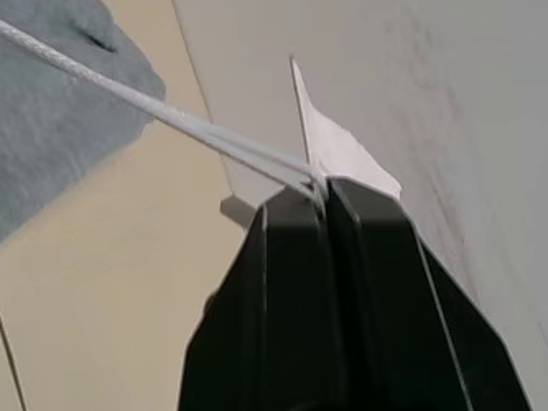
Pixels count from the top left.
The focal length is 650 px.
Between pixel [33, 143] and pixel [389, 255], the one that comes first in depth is pixel [389, 255].
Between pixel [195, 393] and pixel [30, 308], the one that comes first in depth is pixel [195, 393].
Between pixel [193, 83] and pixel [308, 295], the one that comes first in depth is pixel [308, 295].
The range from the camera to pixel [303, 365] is 0.061m.
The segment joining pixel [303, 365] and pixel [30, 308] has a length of 0.221m.
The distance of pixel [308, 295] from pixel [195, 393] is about 0.015m.
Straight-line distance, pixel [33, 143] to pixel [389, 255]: 0.191m.
